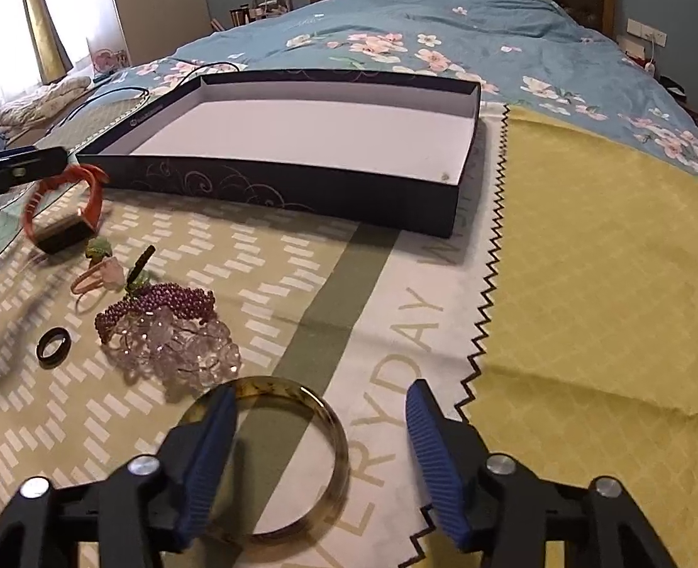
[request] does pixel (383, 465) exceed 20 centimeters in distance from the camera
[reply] nope
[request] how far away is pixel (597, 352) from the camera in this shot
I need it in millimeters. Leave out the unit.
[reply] 140
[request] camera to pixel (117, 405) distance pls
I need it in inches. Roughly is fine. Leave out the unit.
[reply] 5
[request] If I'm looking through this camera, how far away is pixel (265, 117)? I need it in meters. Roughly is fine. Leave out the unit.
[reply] 0.32
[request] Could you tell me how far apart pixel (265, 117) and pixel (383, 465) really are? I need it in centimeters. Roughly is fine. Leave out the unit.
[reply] 31
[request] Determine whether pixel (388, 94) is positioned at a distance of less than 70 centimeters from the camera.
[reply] yep
